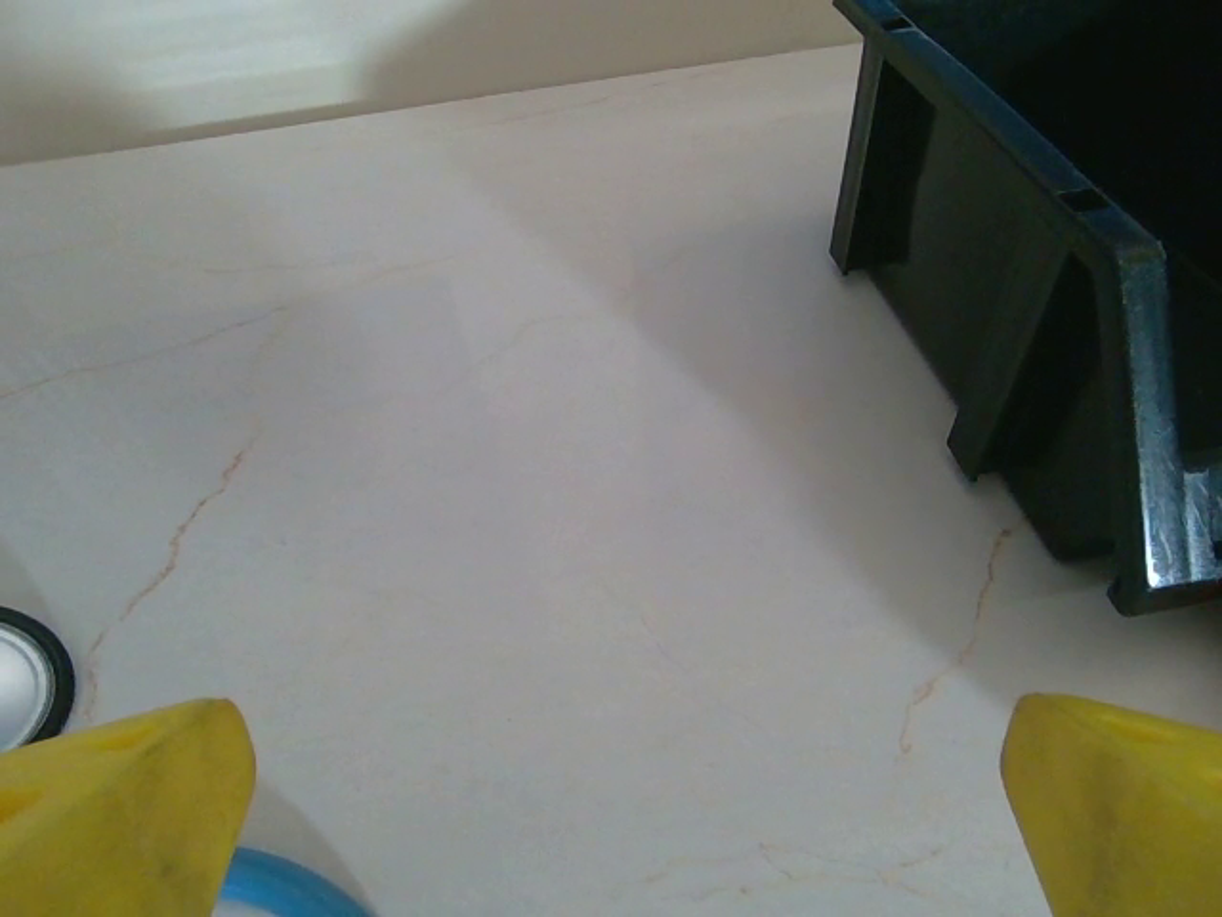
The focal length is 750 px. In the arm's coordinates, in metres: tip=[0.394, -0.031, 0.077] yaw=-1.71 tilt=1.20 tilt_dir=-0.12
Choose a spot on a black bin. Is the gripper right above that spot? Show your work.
Black bin: at (1028, 211)
Spot straight below the gripper: (645, 875)
Gap right in the image ~ 0.085 m
Gap up in the image ~ 0.103 m
Image right, in the arm's axes = (cos(yaw), sin(yaw)) = (cos(-1.71), sin(-1.71)) = (-0.139, -0.990)
Image up, in the arm's axes = (-sin(yaw), cos(yaw)) = (0.990, -0.139)
Move = gap right * image right + gap up * image up = 0.085 * (-0.139, -0.990) + 0.103 * (0.990, -0.139) = (0.090, -0.098) m
New position = tip + move = (0.394, -0.031) + (0.090, -0.098) = (0.484, -0.129) m
Length of the move = sqrt(0.090**2 + (-0.098)**2) = 0.133 m
Lined up (within 0.02 m)? 0.133 >= 0.02, so no
